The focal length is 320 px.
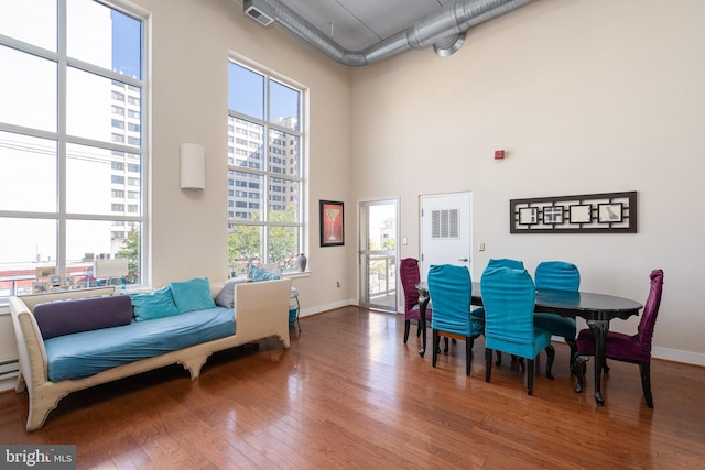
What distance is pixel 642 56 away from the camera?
371 centimetres

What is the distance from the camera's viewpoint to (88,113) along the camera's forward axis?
11.5 ft

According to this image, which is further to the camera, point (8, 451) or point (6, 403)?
point (6, 403)

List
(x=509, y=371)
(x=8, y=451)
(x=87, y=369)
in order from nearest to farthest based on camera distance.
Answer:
(x=8, y=451) → (x=87, y=369) → (x=509, y=371)

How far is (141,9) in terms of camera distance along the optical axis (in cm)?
370

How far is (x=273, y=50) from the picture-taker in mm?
5094

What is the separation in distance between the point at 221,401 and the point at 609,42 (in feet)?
19.0

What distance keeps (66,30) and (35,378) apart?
3.39 meters

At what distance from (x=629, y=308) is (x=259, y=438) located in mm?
3075

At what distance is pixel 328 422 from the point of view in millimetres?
2391

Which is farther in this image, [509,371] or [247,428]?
[509,371]

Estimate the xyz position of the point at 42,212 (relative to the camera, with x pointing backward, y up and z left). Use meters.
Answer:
(-3.18, 0.22, 3.07)

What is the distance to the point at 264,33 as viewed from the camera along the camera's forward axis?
16.3 feet

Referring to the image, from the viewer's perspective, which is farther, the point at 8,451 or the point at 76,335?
the point at 76,335

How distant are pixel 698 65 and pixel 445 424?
4.55 meters

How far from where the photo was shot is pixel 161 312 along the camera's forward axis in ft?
11.5

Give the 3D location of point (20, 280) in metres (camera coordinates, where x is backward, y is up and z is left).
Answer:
(-3.06, -0.43, 3.18)

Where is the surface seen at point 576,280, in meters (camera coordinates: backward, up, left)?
(-3.58, -0.51, -2.51)

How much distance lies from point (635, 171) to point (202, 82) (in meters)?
5.46

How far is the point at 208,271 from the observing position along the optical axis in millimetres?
4297

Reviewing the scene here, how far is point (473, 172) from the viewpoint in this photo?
4.93m

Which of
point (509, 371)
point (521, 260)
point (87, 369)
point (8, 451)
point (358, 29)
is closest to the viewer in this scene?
point (8, 451)

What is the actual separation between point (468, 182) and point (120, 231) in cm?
472
